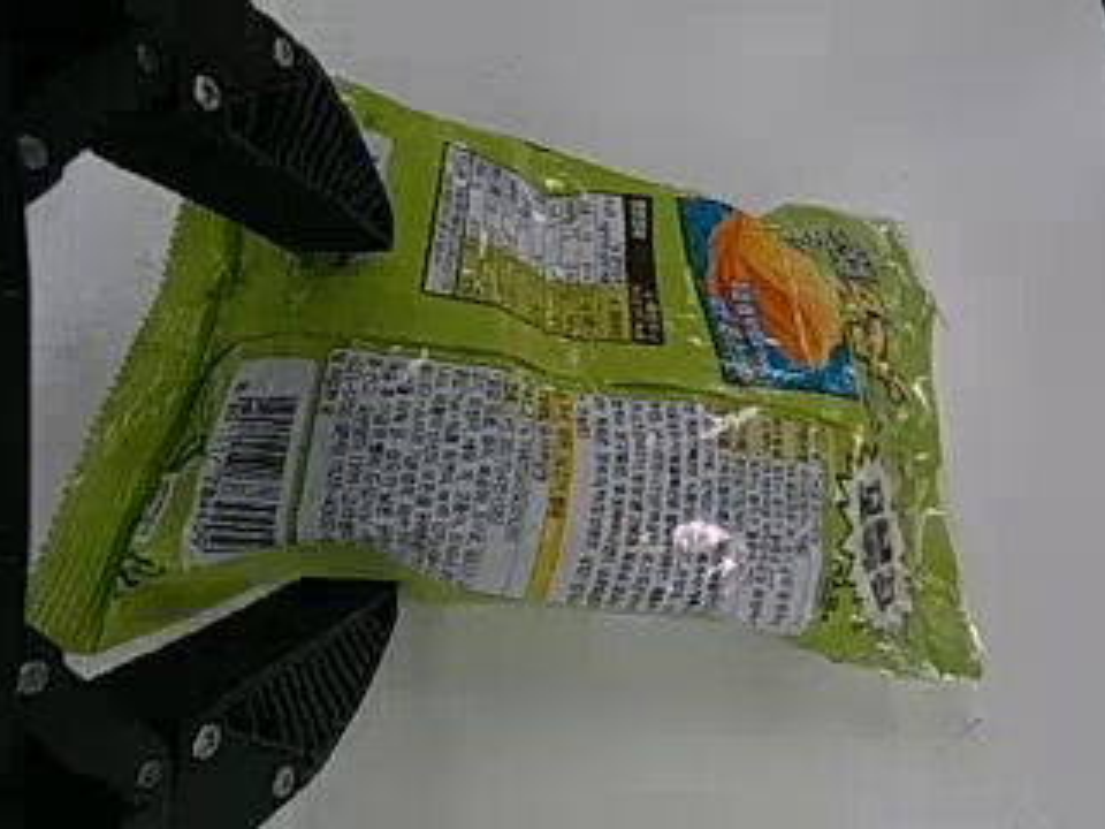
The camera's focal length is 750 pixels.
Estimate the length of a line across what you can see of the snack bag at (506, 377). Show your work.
Physical size ~ 22.8 cm
Endpoints: (127, 365), (931, 391)
Apparent size = sqrt((931 - 127)**2 + (391 - 365)**2) = 804 px
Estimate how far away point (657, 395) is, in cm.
19.4
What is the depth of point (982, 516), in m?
0.280
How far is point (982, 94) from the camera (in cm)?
40.4
